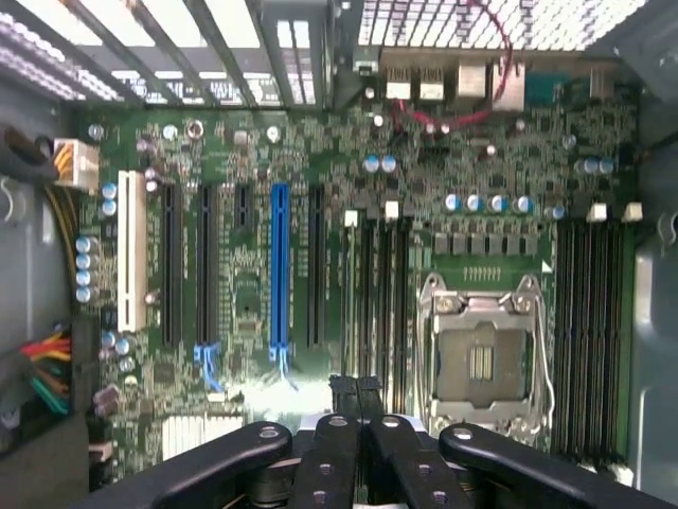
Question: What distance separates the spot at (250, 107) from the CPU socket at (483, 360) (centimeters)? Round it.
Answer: 20 cm.

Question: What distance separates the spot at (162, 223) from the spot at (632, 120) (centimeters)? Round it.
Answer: 28 cm.

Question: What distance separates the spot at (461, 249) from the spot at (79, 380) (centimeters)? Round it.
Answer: 22 cm.

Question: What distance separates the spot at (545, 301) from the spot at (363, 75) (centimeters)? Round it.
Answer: 16 cm.

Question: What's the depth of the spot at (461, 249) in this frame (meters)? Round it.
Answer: 0.23 m.

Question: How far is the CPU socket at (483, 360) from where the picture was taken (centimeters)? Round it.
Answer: 24 cm.

